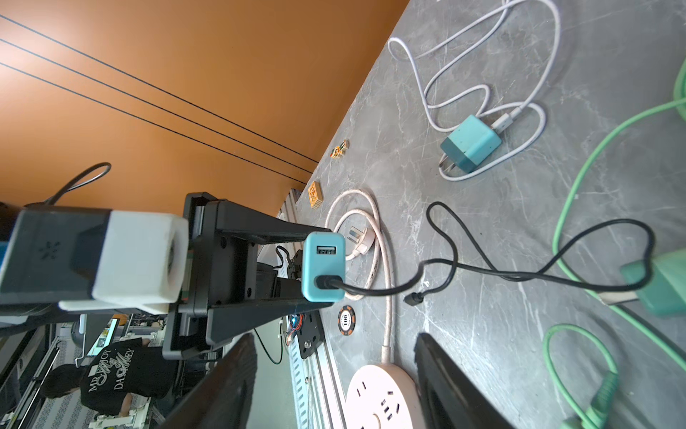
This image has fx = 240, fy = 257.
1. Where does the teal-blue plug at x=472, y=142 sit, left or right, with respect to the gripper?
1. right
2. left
1. right
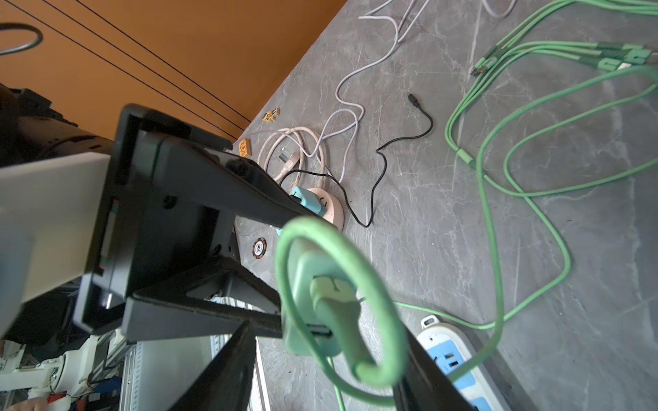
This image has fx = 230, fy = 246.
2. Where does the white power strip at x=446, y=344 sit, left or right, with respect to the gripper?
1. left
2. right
2. right
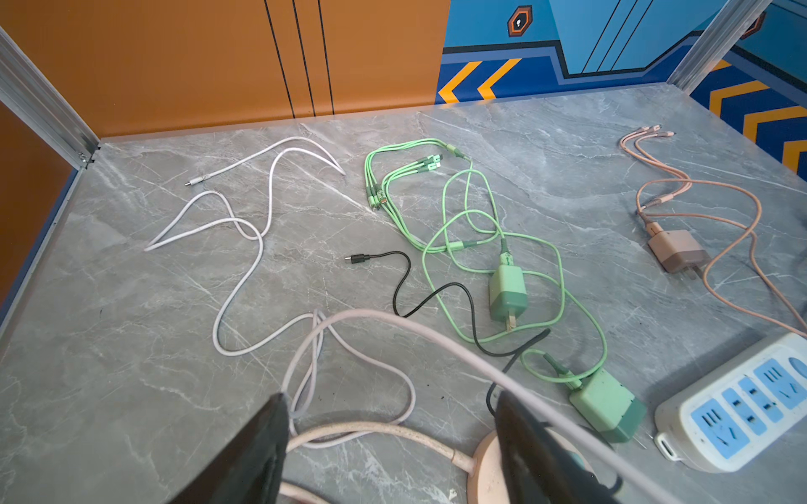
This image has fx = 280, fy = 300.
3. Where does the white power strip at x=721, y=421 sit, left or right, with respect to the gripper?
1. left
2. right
2. right
